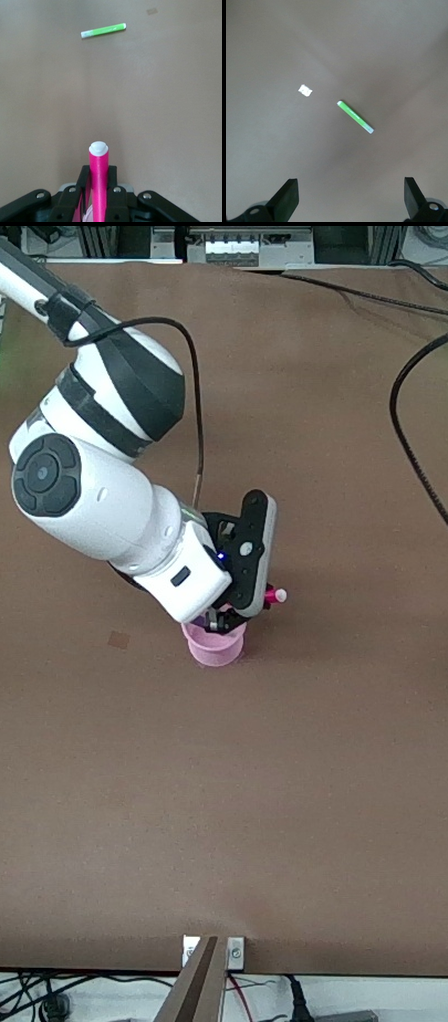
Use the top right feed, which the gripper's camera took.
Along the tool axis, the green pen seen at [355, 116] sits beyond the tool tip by 0.354 meters.
